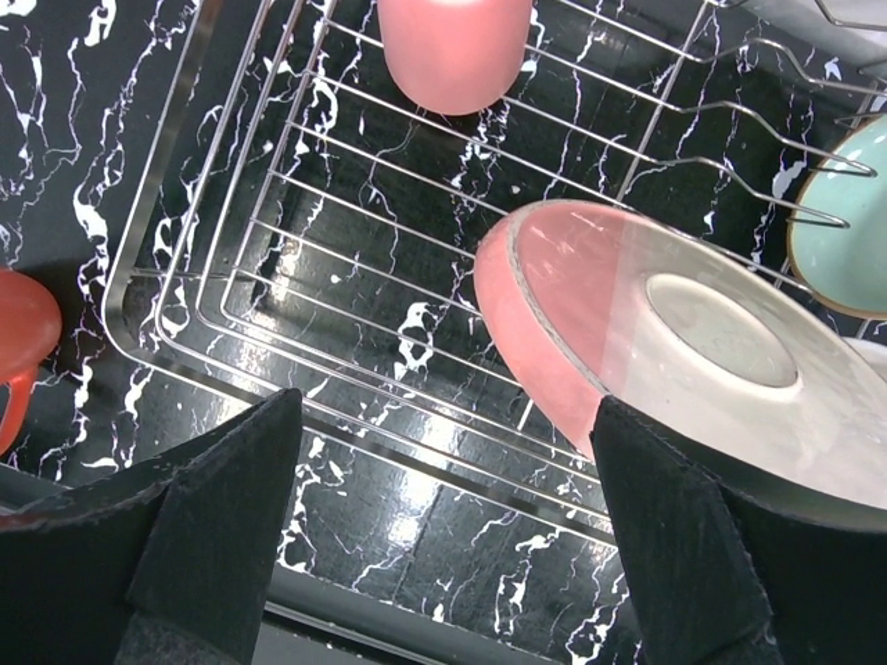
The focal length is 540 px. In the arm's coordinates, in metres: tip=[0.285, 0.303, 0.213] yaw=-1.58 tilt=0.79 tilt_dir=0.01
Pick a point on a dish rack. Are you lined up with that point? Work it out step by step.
Dish rack: pixel (223, 298)
Going straight down, the gripper lands at: (453, 344)
Gap right in the image ~ -0.145 m
Gap up in the image ~ 0.031 m
Image right, in the arm's axes = (cos(yaw), sin(yaw)) = (cos(-1.58), sin(-1.58)) = (-0.009, -1.000)
Image up, in the arm's axes = (-sin(yaw), cos(yaw)) = (1.000, -0.009)
Move = gap right * image right + gap up * image up = -0.145 * (-0.009, -1.000) + 0.031 * (1.000, -0.009) = (0.032, 0.145) m
Goal = tip + move = (0.285, 0.303) + (0.032, 0.145) = (0.317, 0.448) m
Distance to move = sqrt(0.032**2 + 0.145**2) = 0.148 m
Lined up (within 0.02 m)? 0.148 >= 0.02, so no
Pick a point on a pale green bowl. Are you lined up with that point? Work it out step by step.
Pale green bowl: pixel (841, 262)
Going straight down, the gripper lands at: (453, 344)
Gap right in the image ~ 0.204 m
Gap up in the image ~ 0.048 m
Image right, in the arm's axes = (cos(yaw), sin(yaw)) = (cos(-1.58), sin(-1.58)) = (-0.009, -1.000)
Image up, in the arm's axes = (-sin(yaw), cos(yaw)) = (1.000, -0.009)
Move = gap right * image right + gap up * image up = 0.204 * (-0.009, -1.000) + 0.048 * (1.000, -0.009) = (0.046, -0.204) m
Goal = tip + move = (0.285, 0.303) + (0.046, -0.204) = (0.331, 0.099) m
Distance to move = sqrt(0.046**2 + (-0.204)**2) = 0.209 m
Lined up (within 0.02 m)? 0.209 >= 0.02, so no
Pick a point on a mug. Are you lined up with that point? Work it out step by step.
Mug: pixel (29, 308)
Going straight down, the gripper lands at: (453, 344)
Gap right in the image ~ -0.253 m
Gap up in the image ~ 0.026 m
Image right, in the arm's axes = (cos(yaw), sin(yaw)) = (cos(-1.58), sin(-1.58)) = (-0.009, -1.000)
Image up, in the arm's axes = (-sin(yaw), cos(yaw)) = (1.000, -0.009)
Move = gap right * image right + gap up * image up = -0.253 * (-0.009, -1.000) + 0.026 * (1.000, -0.009) = (0.028, 0.253) m
Goal = tip + move = (0.285, 0.303) + (0.028, 0.253) = (0.313, 0.556) m
Distance to move = sqrt(0.028**2 + 0.253**2) = 0.255 m
Lined up (within 0.02 m)? 0.255 >= 0.02, so no
